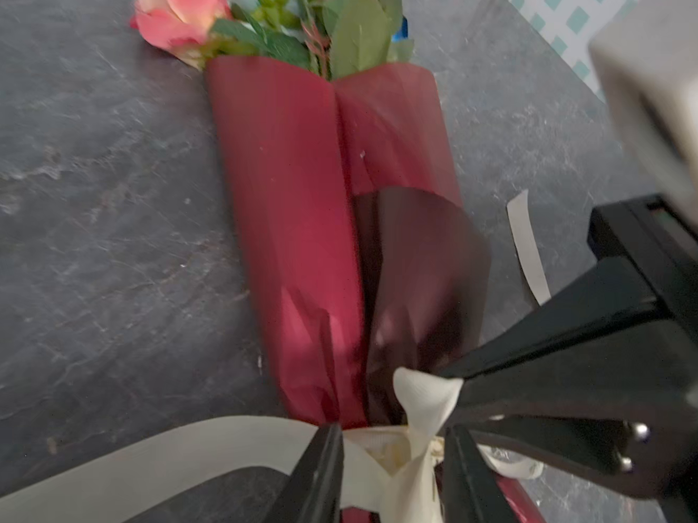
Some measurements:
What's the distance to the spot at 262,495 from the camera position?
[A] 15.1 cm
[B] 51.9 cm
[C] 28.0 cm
[A]
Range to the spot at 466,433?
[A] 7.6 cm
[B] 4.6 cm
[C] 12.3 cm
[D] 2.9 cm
[A]
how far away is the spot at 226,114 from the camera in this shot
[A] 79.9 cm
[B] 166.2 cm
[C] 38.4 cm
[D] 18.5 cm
[D]
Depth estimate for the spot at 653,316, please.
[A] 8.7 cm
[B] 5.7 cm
[A]
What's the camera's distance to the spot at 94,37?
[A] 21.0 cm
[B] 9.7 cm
[A]
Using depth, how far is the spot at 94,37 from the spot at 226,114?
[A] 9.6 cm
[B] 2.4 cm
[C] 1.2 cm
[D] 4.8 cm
[A]
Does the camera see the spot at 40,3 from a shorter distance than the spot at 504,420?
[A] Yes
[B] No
[B]
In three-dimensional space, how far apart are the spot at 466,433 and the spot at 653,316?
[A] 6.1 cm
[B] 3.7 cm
[A]
